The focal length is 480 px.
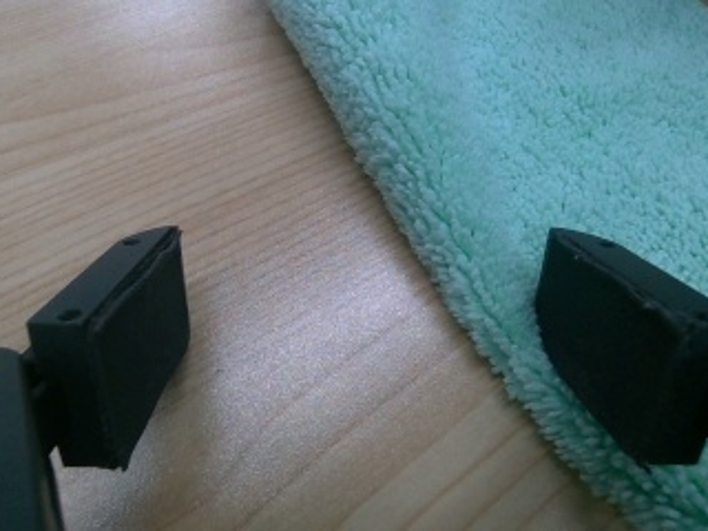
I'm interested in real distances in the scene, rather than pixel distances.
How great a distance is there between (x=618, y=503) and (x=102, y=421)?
8.0 cm

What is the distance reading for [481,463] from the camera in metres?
0.095

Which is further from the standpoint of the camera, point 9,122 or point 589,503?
point 9,122

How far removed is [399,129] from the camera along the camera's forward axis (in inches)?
3.93

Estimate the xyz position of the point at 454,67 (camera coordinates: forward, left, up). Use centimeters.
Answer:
(11.6, -2.4, 4.8)

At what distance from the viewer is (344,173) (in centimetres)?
12.2

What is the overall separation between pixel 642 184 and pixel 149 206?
0.113 meters

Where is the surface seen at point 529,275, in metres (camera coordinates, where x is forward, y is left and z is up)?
(0.095, -0.034, -0.002)

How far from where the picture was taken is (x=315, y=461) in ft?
0.304

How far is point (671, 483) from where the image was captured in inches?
3.01

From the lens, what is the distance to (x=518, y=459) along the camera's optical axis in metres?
0.096

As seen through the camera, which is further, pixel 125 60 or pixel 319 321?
pixel 125 60

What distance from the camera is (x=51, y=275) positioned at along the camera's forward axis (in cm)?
10.5

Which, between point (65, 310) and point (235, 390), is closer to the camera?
point (65, 310)

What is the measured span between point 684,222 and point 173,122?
0.123 metres

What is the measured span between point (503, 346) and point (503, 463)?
0.025 m

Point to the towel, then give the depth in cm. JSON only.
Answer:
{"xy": [571, 122], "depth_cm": 11.5}

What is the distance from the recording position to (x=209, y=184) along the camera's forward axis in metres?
0.118
